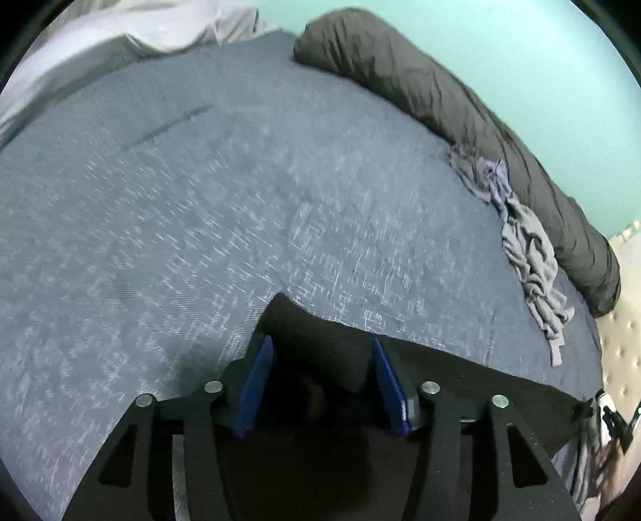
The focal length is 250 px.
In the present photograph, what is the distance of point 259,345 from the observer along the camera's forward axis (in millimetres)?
103

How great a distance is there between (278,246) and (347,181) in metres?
0.155

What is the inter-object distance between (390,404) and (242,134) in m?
0.337

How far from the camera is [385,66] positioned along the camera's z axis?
495 mm

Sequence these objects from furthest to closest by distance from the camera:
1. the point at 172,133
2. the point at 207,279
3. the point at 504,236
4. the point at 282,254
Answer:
the point at 504,236, the point at 172,133, the point at 282,254, the point at 207,279

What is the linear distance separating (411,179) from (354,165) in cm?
11.7

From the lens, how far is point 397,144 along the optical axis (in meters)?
0.456

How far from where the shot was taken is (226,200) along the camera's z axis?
0.748 feet

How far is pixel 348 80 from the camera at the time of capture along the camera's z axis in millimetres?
570

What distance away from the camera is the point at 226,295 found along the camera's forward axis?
0.182 metres

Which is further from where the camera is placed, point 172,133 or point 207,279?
point 172,133

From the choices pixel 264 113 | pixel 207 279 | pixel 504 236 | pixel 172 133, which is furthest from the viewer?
pixel 504 236

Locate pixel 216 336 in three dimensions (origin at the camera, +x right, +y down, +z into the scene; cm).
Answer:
(-7.6, 5.4, 16.2)

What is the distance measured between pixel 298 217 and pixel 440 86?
641mm

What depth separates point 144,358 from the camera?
0.429 feet

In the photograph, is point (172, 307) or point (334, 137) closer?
point (172, 307)

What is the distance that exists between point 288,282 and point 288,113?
1.038 ft

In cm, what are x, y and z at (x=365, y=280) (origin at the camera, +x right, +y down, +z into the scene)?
(4.5, 2.0, 24.5)

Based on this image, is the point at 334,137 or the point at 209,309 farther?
the point at 334,137

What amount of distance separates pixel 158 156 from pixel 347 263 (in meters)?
0.247

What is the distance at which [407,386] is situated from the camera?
76mm

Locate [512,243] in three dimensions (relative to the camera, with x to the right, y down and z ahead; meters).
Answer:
(0.444, -0.046, 0.446)

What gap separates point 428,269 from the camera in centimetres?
29.4
